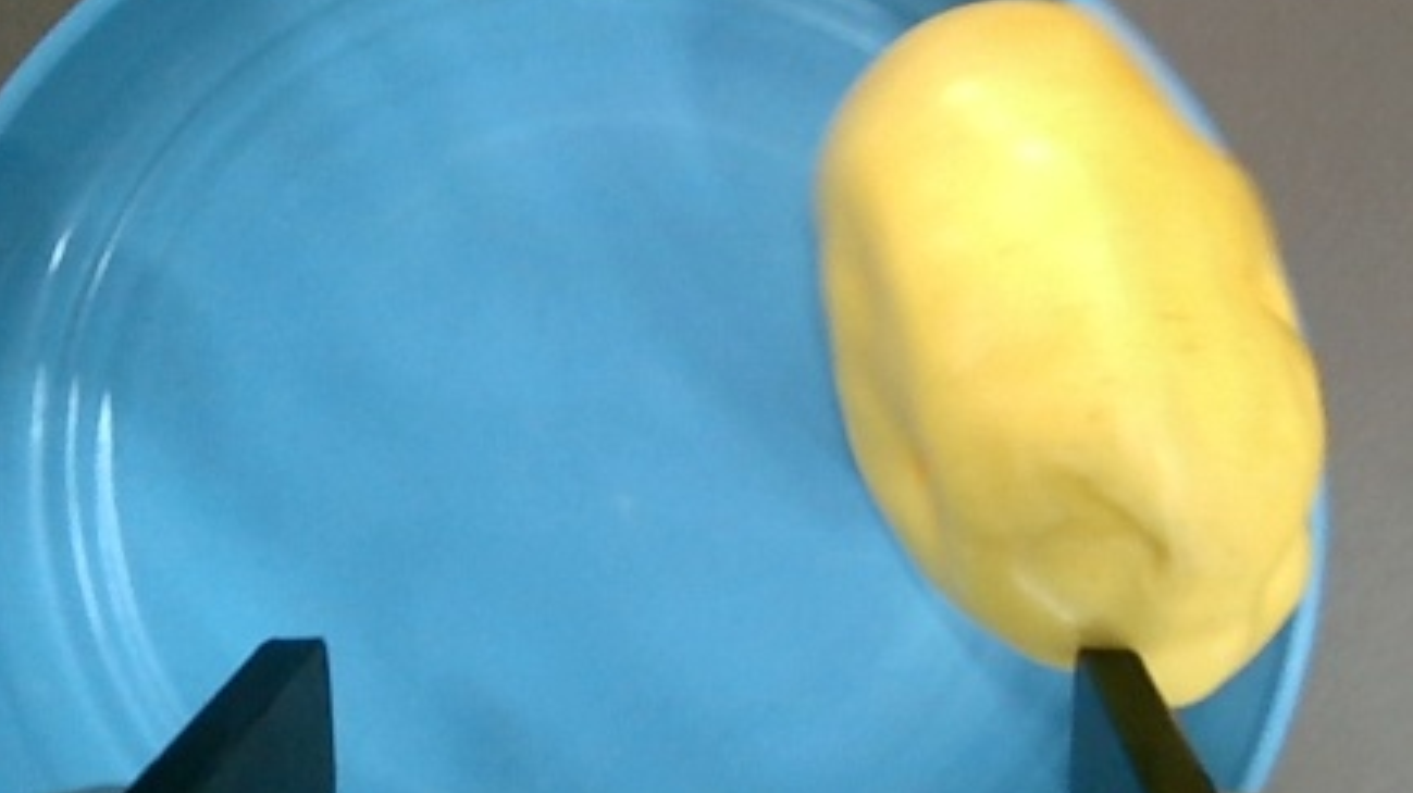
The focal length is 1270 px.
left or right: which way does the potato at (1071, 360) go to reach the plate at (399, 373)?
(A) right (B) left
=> B
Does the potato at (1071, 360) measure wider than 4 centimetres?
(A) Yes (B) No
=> A
